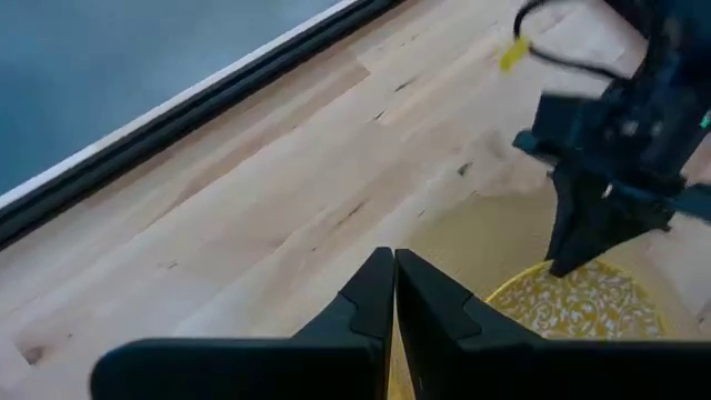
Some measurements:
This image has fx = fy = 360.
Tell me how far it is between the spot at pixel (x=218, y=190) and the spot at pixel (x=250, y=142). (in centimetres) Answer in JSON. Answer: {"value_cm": 5.8}
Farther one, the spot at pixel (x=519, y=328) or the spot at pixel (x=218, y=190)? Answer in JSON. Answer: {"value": "spot at pixel (x=218, y=190)"}
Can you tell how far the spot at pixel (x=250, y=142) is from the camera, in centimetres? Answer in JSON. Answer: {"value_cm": 35.9}
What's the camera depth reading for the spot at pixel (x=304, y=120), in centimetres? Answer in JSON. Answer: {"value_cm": 37.6}
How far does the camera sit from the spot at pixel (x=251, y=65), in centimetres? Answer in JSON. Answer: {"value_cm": 36.7}
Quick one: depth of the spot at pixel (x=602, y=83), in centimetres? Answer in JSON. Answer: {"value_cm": 46.3}
